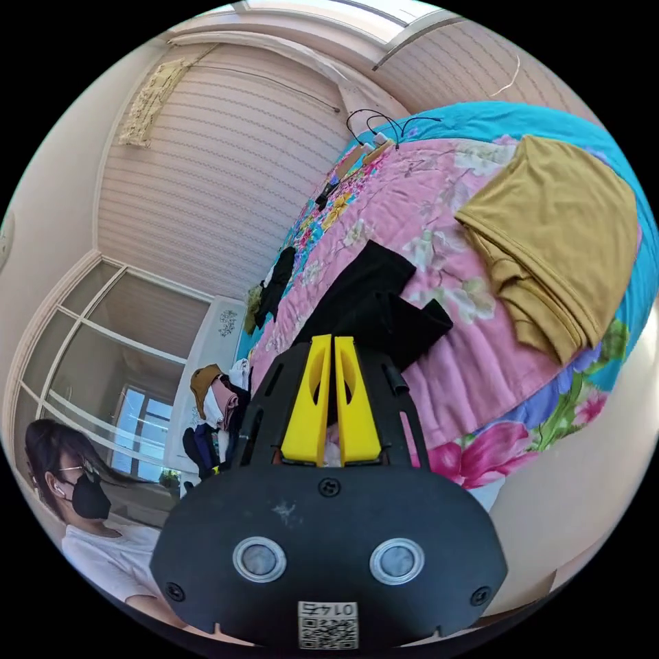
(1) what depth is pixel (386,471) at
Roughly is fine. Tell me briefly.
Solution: The distance between the lens and pixel (386,471) is 2in.
